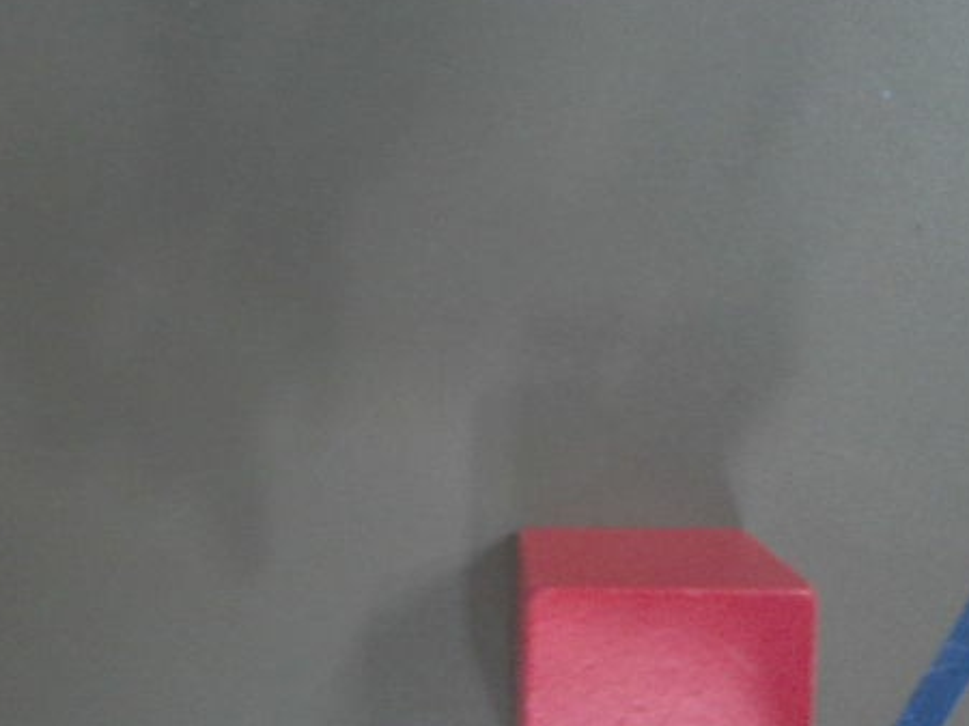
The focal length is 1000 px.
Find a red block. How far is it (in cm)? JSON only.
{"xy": [668, 638], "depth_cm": 16.8}
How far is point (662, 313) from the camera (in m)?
0.217
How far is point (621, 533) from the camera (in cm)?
21.5
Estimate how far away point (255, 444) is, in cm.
21.4
